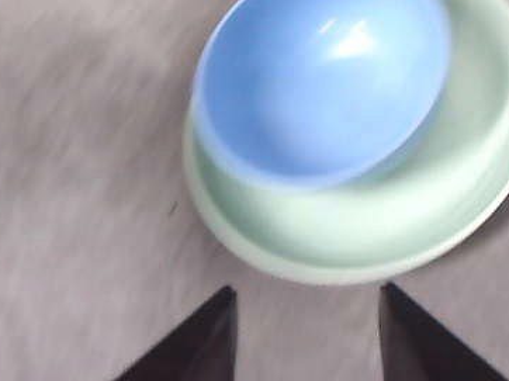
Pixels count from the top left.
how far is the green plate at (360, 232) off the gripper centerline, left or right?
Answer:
1.1 inches to the right
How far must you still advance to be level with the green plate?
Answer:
7.6 inches
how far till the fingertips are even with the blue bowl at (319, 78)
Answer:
10.3 inches
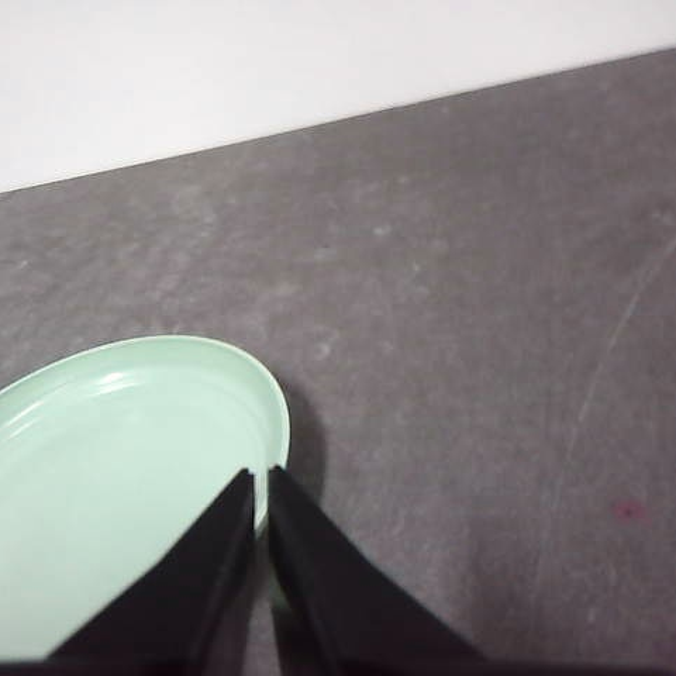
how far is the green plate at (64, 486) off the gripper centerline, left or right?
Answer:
3.8 inches to the left
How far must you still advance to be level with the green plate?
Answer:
6.5 inches
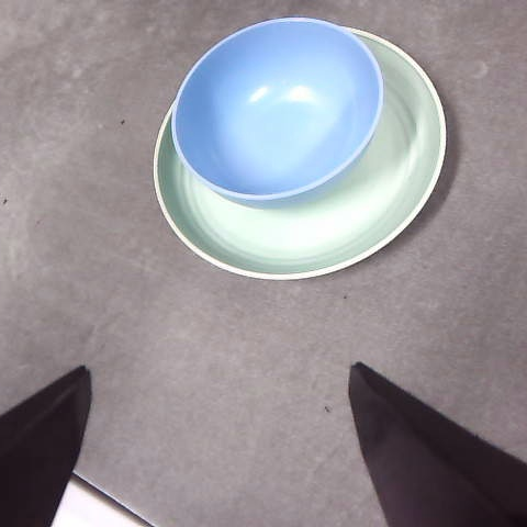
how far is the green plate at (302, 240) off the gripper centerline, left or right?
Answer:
2.2 inches to the right
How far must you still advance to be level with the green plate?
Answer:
8.6 inches
